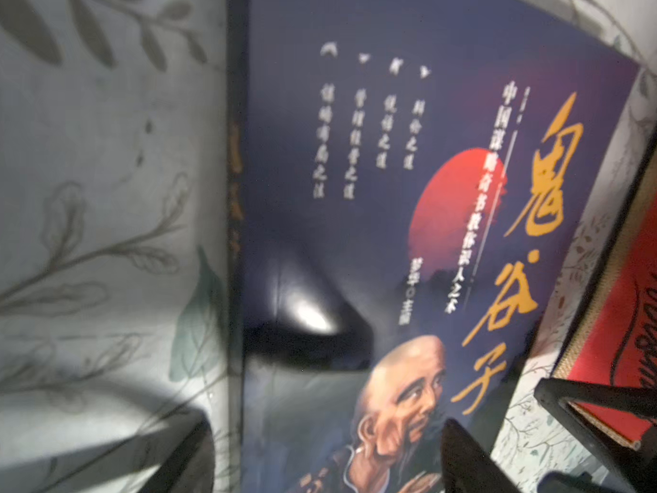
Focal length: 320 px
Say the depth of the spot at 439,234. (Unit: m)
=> 0.091m
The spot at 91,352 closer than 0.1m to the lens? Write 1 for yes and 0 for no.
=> 1
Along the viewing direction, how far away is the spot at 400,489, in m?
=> 0.130m
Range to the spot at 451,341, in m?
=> 0.111m
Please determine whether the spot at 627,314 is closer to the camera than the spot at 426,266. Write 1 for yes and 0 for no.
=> 0
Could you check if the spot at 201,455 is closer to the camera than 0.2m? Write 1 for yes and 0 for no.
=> 1
